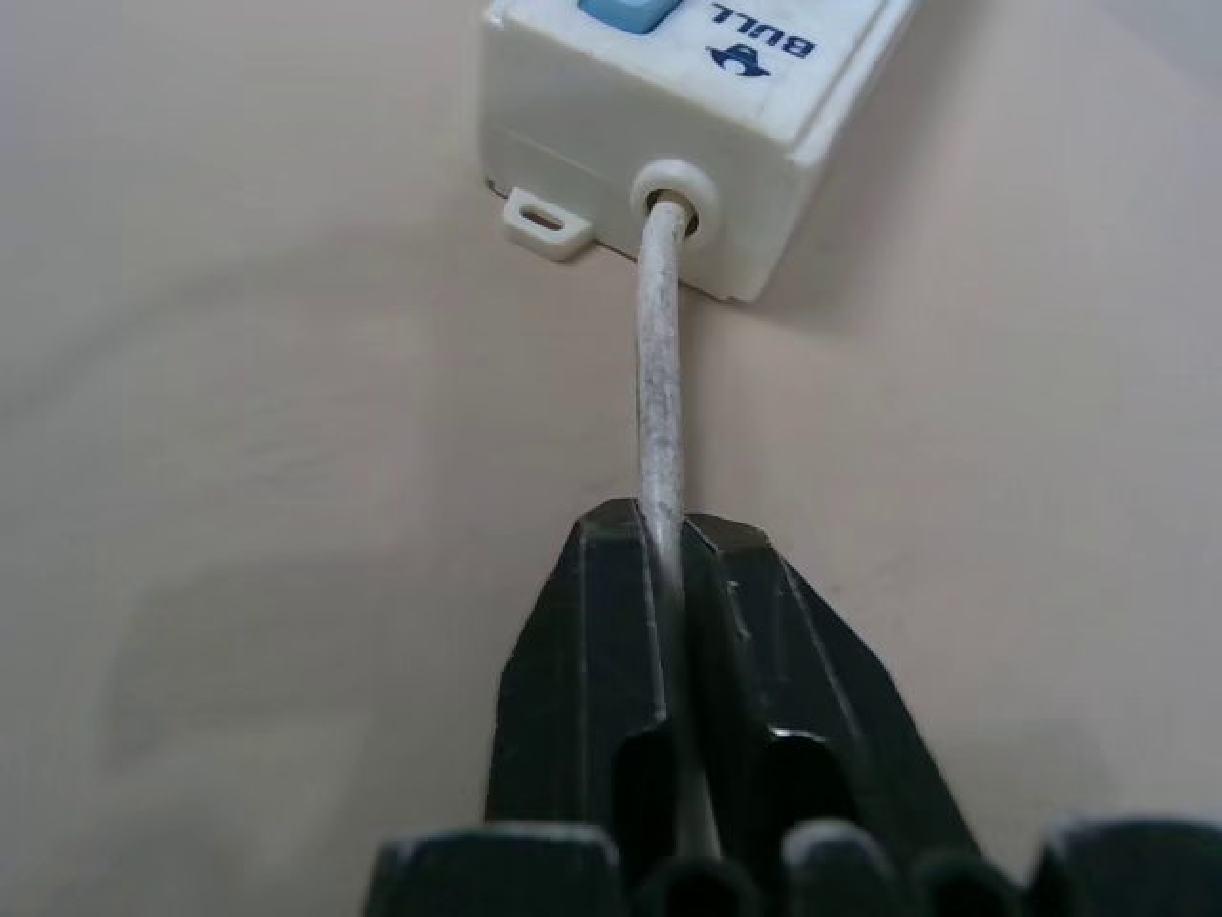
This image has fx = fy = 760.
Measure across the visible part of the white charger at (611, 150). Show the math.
Real size ≈ 5.9 cm
Endpoints: (482, 150), (829, 150)
Size in the image = 829 - 482 = 347 px
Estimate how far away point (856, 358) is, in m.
0.135
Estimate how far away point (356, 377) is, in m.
0.122
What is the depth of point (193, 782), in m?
0.092
